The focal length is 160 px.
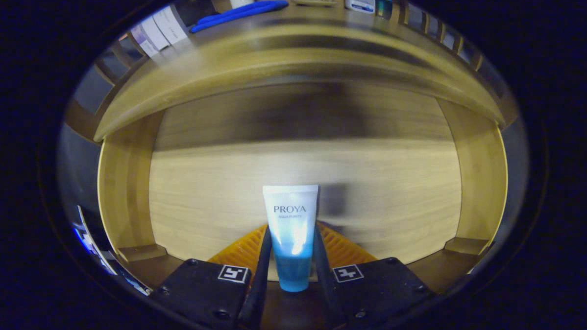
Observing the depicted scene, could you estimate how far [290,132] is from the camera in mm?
165

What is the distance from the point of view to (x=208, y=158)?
6.53 inches

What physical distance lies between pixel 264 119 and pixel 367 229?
7.03 inches

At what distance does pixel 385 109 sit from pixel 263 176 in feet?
0.57

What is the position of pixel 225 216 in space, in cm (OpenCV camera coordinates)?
(-7.4, 6.4, 15.2)

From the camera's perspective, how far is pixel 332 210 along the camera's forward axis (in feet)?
0.48

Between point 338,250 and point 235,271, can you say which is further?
point 338,250

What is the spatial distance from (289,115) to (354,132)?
7.5cm

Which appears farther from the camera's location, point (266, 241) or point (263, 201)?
point (263, 201)

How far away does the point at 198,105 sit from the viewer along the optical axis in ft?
0.60

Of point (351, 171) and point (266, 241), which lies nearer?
point (266, 241)

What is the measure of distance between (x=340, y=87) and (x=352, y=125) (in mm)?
64

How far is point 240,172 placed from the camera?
0.16 m

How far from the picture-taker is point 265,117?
17.0 cm

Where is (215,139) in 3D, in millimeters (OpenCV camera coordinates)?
(-92, -34, 170)

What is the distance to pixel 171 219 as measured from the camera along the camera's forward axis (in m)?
0.15

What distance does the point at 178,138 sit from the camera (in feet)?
0.58
